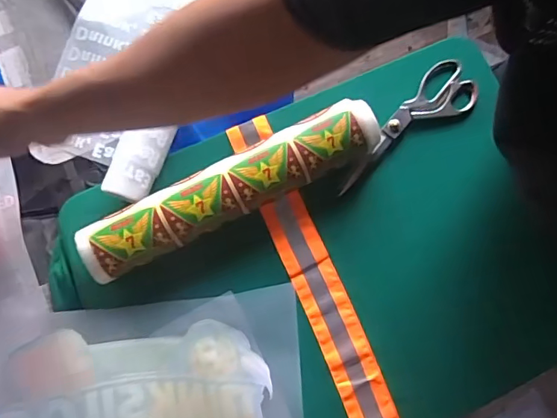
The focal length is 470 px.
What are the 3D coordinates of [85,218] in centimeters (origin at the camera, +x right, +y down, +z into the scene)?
(-21.7, 1.1, 54.6)

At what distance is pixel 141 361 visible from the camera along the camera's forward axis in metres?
0.52

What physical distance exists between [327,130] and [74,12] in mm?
366

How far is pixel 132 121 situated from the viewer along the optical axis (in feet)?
1.26

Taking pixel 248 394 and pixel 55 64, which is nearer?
pixel 248 394

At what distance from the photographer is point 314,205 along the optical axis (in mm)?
569

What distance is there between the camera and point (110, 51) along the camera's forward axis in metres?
0.58

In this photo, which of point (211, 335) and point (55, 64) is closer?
point (211, 335)

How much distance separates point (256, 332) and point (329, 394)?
0.379ft

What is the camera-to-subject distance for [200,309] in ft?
1.76

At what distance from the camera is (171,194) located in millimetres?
505

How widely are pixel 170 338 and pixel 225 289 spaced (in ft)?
0.26

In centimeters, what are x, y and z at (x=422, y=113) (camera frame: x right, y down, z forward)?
(17.9, -11.8, 57.5)

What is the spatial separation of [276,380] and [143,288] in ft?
0.59

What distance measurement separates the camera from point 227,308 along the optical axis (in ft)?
1.76

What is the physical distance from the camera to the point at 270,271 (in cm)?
54.4

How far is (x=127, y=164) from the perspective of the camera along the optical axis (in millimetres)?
518

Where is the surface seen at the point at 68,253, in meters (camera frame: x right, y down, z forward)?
(-0.239, 0.050, 0.553)

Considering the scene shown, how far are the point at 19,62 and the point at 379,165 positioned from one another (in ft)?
1.51

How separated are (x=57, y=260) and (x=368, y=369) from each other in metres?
0.38
